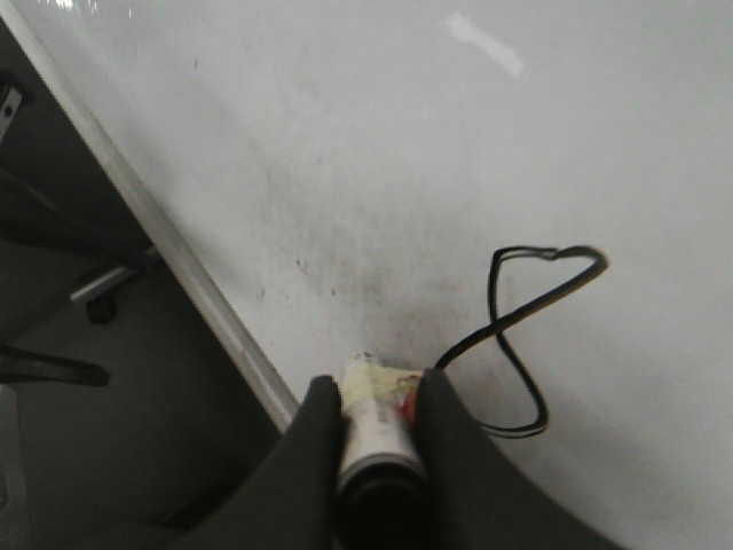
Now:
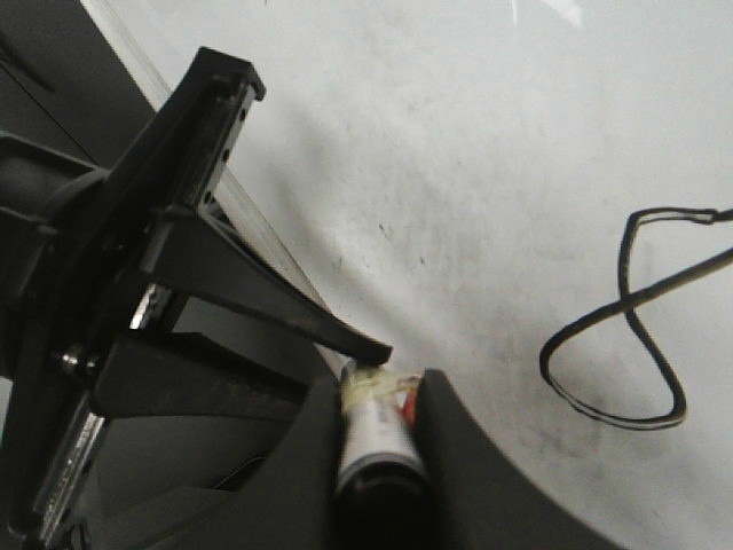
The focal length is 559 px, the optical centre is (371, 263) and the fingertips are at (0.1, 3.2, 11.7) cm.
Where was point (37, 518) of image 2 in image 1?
out of view
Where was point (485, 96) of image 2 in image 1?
[379, 152]
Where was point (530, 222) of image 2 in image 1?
[419, 258]
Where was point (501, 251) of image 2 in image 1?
[397, 283]
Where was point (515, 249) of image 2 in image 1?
[408, 281]
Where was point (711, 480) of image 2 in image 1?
[570, 480]
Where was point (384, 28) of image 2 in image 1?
[296, 92]
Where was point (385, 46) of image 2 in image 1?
[297, 107]
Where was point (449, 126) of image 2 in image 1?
[351, 176]
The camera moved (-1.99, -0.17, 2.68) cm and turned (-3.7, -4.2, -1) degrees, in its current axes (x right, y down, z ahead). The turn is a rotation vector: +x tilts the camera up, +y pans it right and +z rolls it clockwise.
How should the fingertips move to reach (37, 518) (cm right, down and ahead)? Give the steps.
In image 1: out of view, so can't triangulate
Estimated depth ≈ 15.9 cm
Right of the camera = (x - centre x) · depth / focal length = (37 - 371) · 15.9 / 559 = -9.5 cm
Down from the camera = (y - centre y) · depth / focal length = (518 - 263) · 15.9 / 559 = 7.3 cm
Offset = (right, down, depth) - fingertips = (-9.5, 7.3, 15.9) - (0.1, 3.2, 11.7) = (-9.6, 4.1, 4.2) cm
Is that point where the fingertips would close? no
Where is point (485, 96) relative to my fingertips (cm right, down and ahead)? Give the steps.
In image 1: (379, 152)
Lens distortion: small
Without the rotation = (379, 152) rotated by (3.7, 4.2, 1) degrees = (423, 114)
Shift in x = 423 - 485 = -62 px
Pixels from centre = 423 - 371 = 52 px
Depth = (focal length · move right - pixels from centre · move ahead) / shift = (559 · (-1.99) - 52 · 2.68) / (-62) = (-1112.41 - 139.36) / (-62) = -1251.77 / (-62) = 20.2 cm
Right of the camera = (x - centre x) · depth / focal length = (485 - 371) · 20.2 / 559 = 4.1 cm
Down from the camera = (y - centre y) · depth / focal length = (96 - 263) · 20.2 / 559 = -6.0 cm
Offset = (right, down, depth) - fingertips = (4.1, -6.0, 20.2) - (0.1, 3.2, 11.7) = (4.0, -9.2, 8.5) cm
Is that point where the fingertips would close? no
